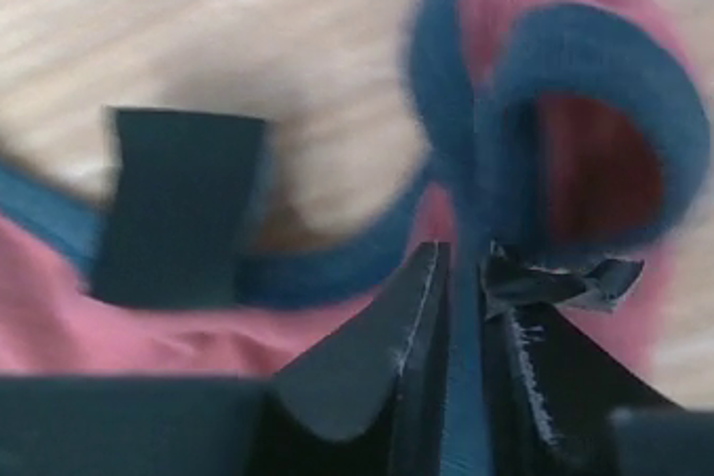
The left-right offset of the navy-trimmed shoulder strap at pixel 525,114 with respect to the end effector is 1.1 cm right.
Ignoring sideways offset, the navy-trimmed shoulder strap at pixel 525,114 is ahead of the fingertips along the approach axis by 2.0 cm.
